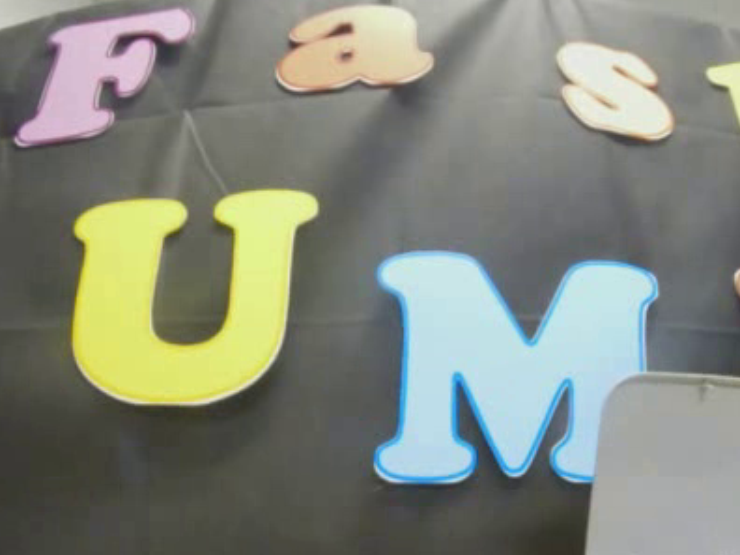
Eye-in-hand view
(1) Along the viewing direction, how far away is the point at (425, 417) in mm? Roughly is fine. Reply in plain English.
Solution: Looks like 721 millimetres.
(2) Give me the range from the camera to the point at (440, 329). In mm, please. Roughly is fine. Reply in plain English.
Solution: About 758 millimetres from the camera.
(3) which one closer to camera, the point at (469, 85) or the point at (170, 456)? Reply in plain English.
Solution: The point at (170, 456) is closest.
(4) what is distance of the point at (70, 423) to the camera
In mm, please. Roughly is fine. Reply in plain English.
Solution: It's 714 millimetres away.
(5) Please report the distance between the lens and the point at (247, 251). In mm, please. Roughly is fine. Reply in plain English.
Solution: I'd say 801 millimetres.
(6) At what distance from the camera does the point at (111, 236) appear in mm? Roughly is fine. Reply in plain English.
Solution: Depth: 810 millimetres.
